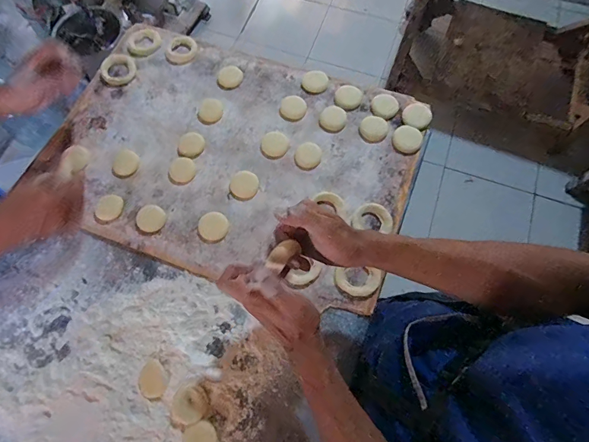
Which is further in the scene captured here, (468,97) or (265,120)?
(468,97)

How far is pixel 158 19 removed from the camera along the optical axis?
179.9cm

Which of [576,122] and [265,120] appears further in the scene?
[576,122]

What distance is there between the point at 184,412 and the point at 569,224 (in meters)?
1.70

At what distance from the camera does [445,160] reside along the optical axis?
1.58 meters

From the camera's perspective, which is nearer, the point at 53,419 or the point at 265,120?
the point at 53,419

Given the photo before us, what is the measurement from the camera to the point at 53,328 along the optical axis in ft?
1.67

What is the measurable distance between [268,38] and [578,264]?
81.49 inches

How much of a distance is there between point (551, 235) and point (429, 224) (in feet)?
1.61

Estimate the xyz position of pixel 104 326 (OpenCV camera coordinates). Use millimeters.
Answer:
(-280, 155, 503)

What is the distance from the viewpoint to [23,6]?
1.40m

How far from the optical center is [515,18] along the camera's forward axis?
1.68m

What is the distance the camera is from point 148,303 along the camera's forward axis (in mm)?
518

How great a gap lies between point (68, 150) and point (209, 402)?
0.48 metres

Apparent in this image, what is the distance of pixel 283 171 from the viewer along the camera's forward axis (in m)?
0.59

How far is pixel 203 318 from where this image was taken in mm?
517

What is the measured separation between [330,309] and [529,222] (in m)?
1.43

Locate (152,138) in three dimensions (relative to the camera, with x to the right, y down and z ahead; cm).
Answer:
(-25.5, -14.8, 61.5)

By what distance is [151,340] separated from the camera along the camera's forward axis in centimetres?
50.0

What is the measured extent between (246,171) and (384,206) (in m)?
0.23

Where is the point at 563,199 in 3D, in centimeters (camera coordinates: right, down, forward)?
(113.1, -9.2, 155.6)

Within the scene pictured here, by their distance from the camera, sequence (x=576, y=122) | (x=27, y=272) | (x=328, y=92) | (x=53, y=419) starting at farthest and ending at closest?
1. (x=576, y=122)
2. (x=328, y=92)
3. (x=27, y=272)
4. (x=53, y=419)

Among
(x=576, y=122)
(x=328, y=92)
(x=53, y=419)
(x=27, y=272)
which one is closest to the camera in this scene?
(x=53, y=419)
